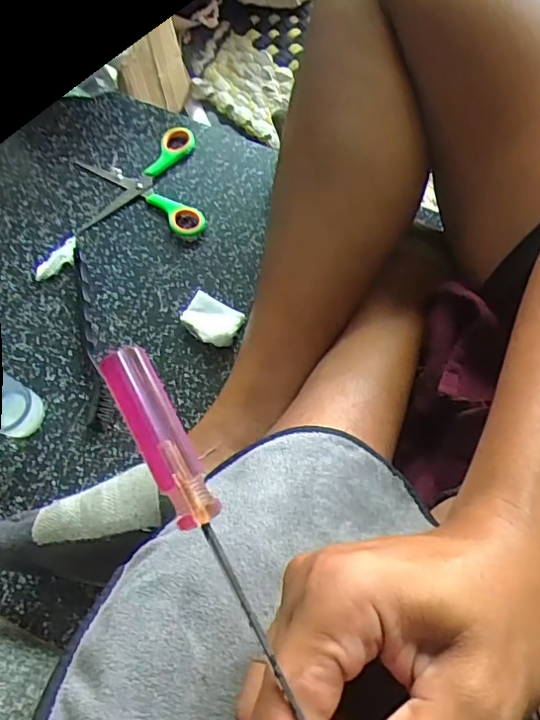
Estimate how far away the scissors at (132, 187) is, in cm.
56.3
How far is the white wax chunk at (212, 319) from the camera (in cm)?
52.5
